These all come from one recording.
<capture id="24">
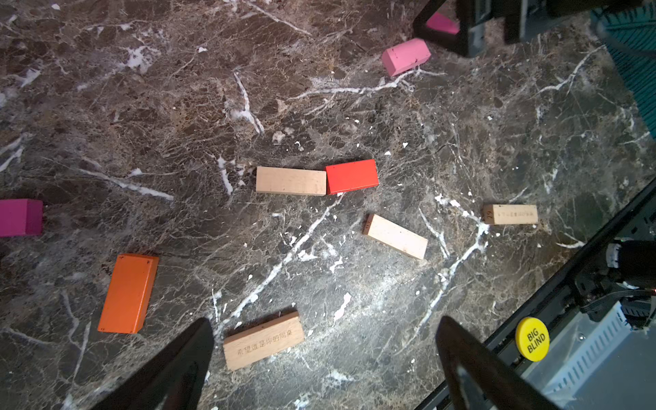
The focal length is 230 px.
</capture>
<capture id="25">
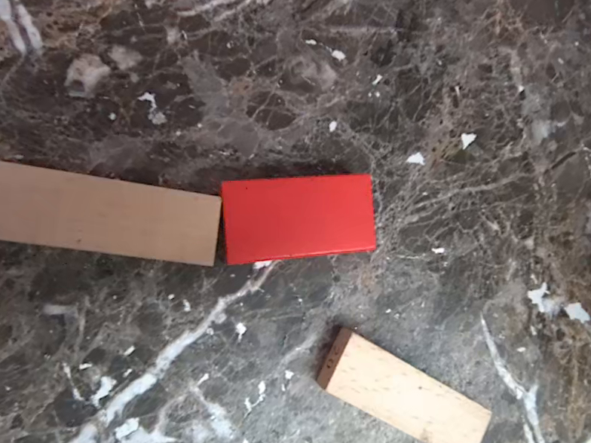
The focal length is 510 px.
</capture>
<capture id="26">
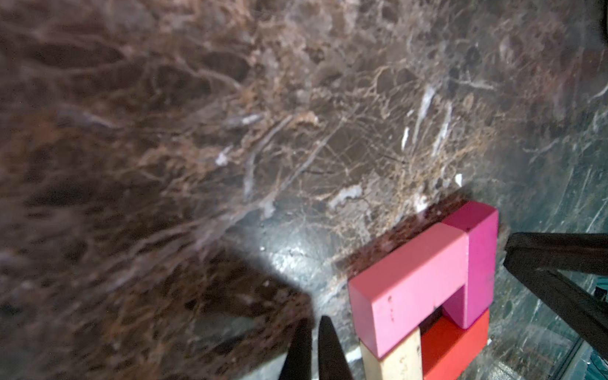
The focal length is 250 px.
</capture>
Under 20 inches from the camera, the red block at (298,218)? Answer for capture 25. yes
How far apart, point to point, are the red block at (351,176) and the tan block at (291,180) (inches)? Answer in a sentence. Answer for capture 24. The distance separating the red block at (351,176) and the tan block at (291,180) is roughly 2.7 inches.
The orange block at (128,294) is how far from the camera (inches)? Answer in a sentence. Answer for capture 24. The z-distance from the camera to the orange block at (128,294) is 7.9 inches.
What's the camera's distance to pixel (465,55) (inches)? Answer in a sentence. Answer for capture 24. Pixel (465,55) has a depth from the camera of 7.8 inches.
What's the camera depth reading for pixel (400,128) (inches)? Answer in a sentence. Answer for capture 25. In camera coordinates, pixel (400,128) has a depth of 8.9 inches.
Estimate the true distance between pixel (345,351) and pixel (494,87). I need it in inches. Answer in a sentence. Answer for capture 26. Taking depth into account, pixel (345,351) and pixel (494,87) are 5.7 inches apart.
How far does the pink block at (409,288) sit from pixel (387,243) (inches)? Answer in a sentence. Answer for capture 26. As the crow flies, pixel (387,243) to the pink block at (409,288) is 0.8 inches.
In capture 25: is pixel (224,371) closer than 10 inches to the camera yes
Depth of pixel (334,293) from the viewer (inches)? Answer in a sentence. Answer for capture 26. Pixel (334,293) appears at a camera distance of 4.0 inches.
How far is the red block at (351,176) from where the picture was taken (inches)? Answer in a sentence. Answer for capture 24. From where the picture was taken, the red block at (351,176) is about 10.3 inches away.
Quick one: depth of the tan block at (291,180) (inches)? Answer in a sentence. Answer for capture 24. The distance between the lens and the tan block at (291,180) is 9.7 inches.
